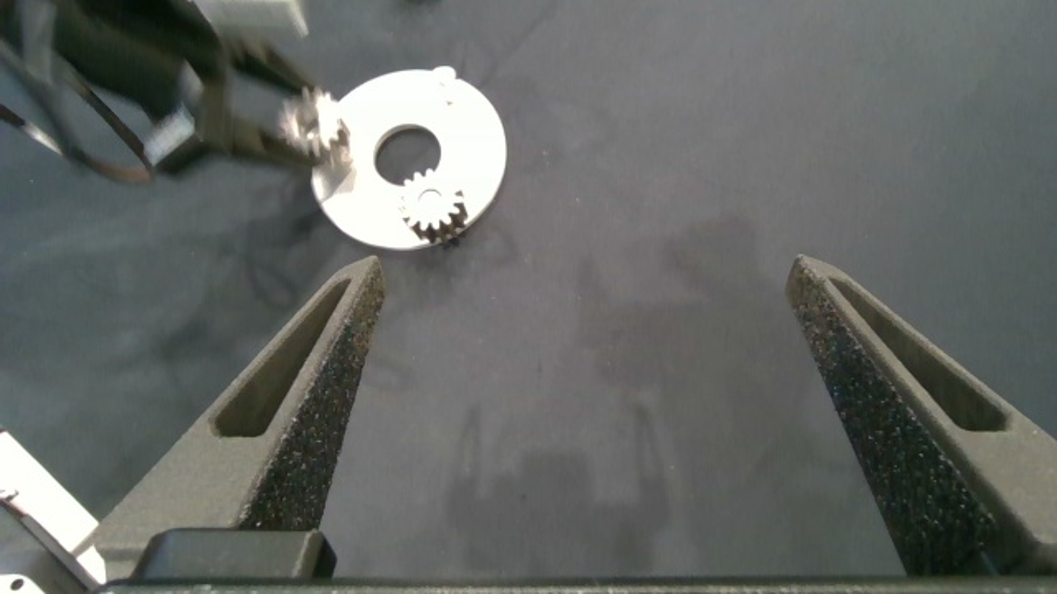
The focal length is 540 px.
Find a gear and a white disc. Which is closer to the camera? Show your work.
Gear: at (431, 203), depth ≈ 35.3 cm
White disc: at (408, 99), depth ≈ 39.4 cm
Comparison: 35.3 < 39.4
Answer: gear
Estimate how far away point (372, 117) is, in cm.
39.2
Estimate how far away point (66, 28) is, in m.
0.220
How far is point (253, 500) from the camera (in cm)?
6.9
